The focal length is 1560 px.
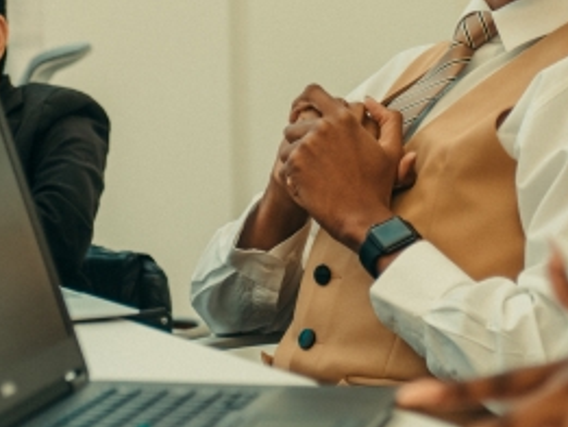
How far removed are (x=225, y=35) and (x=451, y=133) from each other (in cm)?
172

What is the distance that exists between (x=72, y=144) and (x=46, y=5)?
1.29m

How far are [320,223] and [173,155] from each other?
1.76 meters

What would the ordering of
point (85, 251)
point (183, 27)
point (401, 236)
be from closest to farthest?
point (401, 236) → point (85, 251) → point (183, 27)

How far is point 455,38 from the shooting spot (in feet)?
7.36

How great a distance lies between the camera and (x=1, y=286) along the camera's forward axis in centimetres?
131

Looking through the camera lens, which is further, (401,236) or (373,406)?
(401,236)

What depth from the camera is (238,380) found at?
1473mm

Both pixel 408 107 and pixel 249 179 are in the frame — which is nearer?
pixel 408 107

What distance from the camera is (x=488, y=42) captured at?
2.24 meters

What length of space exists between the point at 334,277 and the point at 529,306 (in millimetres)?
355

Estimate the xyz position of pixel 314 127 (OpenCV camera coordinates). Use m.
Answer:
(0.04, -0.11, 2.08)

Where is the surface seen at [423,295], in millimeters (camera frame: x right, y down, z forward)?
(170, 99, 1904)

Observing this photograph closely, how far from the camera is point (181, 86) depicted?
12.3 ft

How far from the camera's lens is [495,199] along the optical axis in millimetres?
2010

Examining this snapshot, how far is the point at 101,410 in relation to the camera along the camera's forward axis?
1.32m

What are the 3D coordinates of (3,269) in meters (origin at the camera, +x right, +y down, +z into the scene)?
(-0.23, 0.05, 1.33)

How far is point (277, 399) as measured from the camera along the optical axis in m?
1.31

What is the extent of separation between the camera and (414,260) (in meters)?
1.92

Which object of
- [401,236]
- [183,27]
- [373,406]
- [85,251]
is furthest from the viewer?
[183,27]

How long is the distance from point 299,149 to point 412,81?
0.30 metres

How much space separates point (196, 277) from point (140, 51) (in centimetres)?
146

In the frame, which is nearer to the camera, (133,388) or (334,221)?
(133,388)
